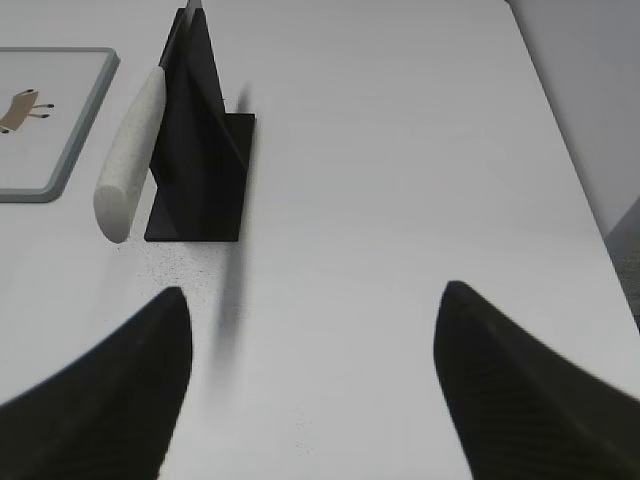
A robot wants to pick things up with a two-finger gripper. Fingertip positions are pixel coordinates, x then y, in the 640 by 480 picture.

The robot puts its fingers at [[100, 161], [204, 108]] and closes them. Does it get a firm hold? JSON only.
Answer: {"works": true}

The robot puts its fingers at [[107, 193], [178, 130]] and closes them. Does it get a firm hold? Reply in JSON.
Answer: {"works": false, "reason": "slips"}

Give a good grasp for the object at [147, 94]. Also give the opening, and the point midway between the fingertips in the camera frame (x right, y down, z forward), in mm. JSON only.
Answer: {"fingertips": [[119, 121], [191, 164]], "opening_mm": 67, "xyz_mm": [-109, -51, 320]}

